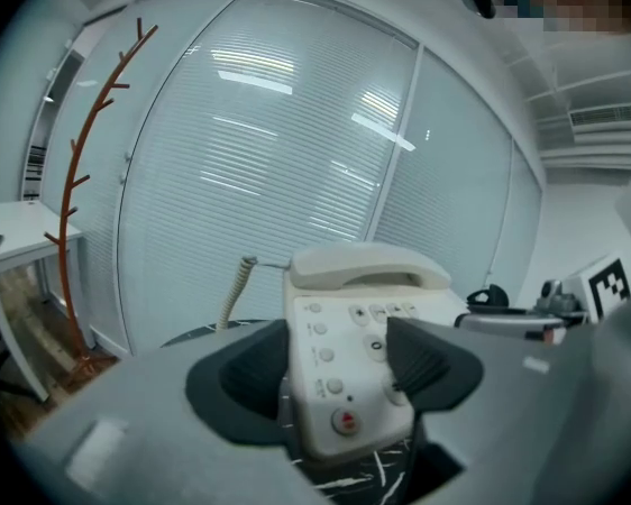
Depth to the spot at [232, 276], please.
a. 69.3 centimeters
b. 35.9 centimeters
a. 69.3 centimeters
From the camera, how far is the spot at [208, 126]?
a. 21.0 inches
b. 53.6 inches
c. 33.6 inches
a. 21.0 inches
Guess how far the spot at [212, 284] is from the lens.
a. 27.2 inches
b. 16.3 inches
a. 27.2 inches
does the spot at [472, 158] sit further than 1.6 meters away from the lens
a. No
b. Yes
a. No
